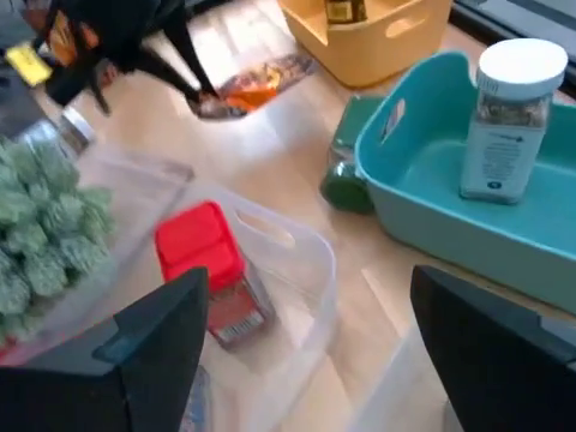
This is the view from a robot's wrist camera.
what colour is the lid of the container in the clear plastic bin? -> bright red
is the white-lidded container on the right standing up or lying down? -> it's standing upright.
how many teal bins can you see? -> just one
